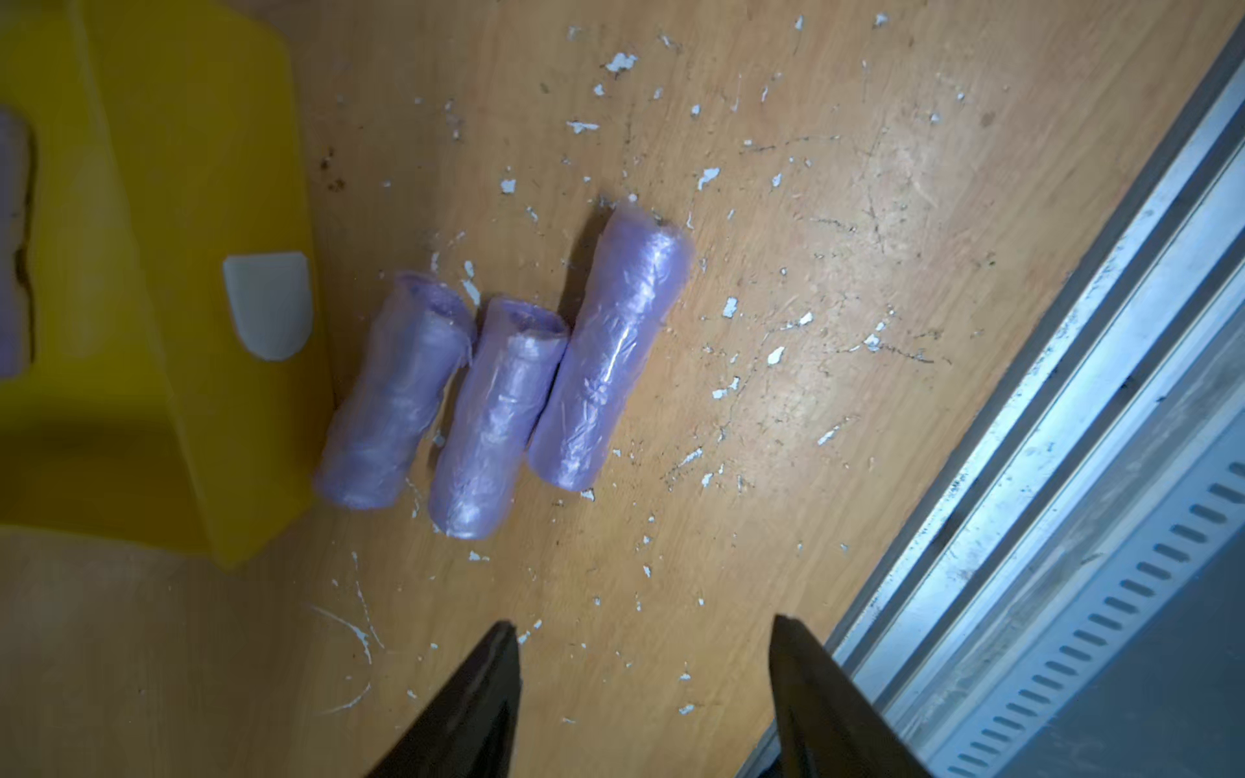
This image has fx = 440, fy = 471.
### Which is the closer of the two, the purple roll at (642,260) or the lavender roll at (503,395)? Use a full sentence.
Between the purple roll at (642,260) and the lavender roll at (503,395), the lens is nearest to the purple roll.

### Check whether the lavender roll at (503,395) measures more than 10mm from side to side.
Yes.

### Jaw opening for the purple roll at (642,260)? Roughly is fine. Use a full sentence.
The true width of the purple roll at (642,260) is 30mm.

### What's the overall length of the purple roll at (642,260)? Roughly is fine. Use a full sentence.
Physically, the purple roll at (642,260) is about 104mm in length.

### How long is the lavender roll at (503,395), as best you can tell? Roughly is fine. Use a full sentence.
The length of the lavender roll at (503,395) is about 102mm.

